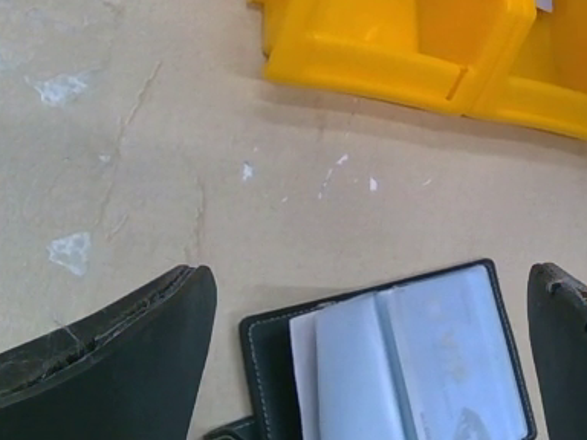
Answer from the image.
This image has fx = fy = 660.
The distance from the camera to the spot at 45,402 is 0.085 metres.
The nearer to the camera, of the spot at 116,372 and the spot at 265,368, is the spot at 116,372.
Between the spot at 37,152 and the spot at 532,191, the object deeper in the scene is the spot at 532,191.
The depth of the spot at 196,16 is 0.325 metres.
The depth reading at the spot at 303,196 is 0.332 metres.
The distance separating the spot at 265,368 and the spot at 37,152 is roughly 0.130 metres.
